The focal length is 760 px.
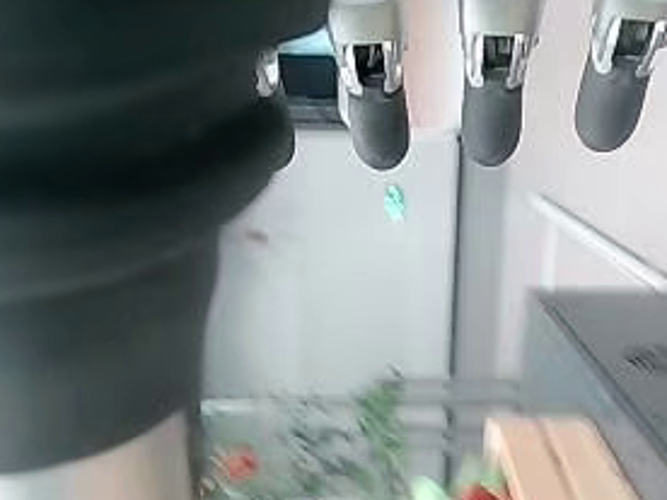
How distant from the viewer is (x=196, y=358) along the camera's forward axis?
0.241 ft

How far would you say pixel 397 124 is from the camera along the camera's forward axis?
19.3 centimetres

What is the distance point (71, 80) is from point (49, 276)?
1.4 centimetres

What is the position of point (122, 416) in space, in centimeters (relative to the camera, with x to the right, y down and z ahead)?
(-1.8, 1.4, 6.6)

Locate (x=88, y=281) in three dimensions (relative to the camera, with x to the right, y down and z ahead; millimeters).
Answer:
(-19, 3, 60)

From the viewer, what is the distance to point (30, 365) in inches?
2.42

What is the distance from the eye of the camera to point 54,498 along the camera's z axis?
65mm

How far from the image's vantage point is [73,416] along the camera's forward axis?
6.4 cm

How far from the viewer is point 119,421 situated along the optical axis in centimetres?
6.6

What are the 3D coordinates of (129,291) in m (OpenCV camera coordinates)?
(-0.016, 0.003, 0.063)

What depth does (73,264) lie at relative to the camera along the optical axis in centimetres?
5.8

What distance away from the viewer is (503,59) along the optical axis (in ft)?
0.57

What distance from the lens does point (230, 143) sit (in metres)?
0.06
